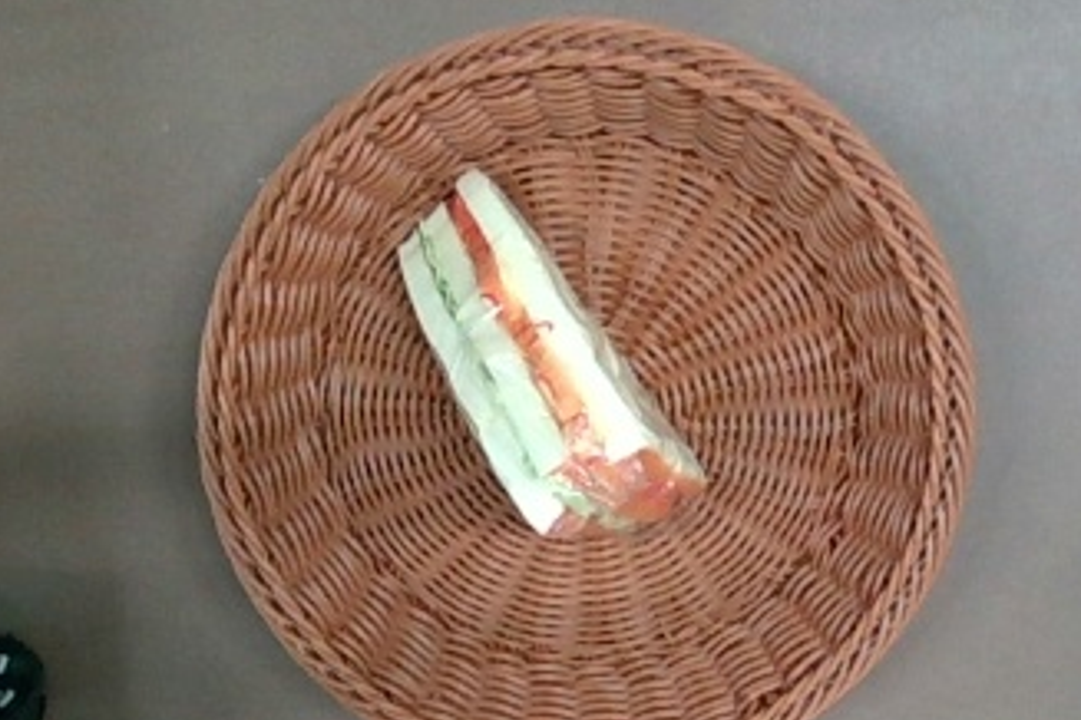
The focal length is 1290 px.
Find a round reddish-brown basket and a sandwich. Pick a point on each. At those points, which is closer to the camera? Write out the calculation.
Round reddish-brown basket: at (781, 473), depth ≈ 53.0 cm
Sandwich: at (540, 361), depth ≈ 43.3 cm
Comparison: 43.3 < 53.0
Answer: sandwich
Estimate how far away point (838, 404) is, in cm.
52.3
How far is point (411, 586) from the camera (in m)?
0.55
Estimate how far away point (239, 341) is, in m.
0.48
